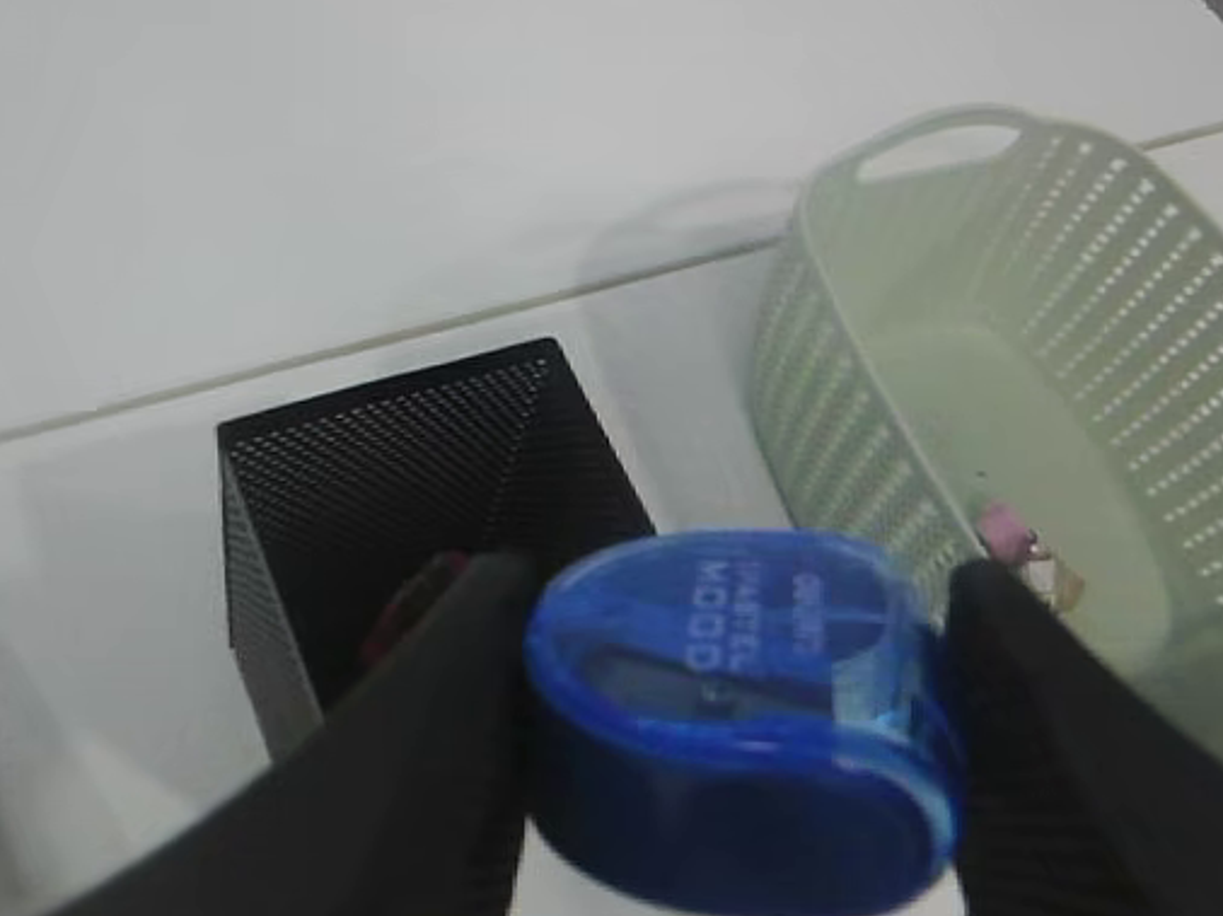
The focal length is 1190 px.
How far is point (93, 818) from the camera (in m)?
0.274
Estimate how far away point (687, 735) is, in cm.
9.0
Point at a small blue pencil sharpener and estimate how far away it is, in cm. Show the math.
Position in the image: (745, 748)
Opposite edges: (540, 726), (948, 726)
Size in pixels = 948 - 540 = 408 px
True size ≈ 3.3 cm
Depth = focal length × true size / size in pixels = 1190 × 3.3 / 408 = 9.6 cm
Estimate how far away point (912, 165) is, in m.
0.491
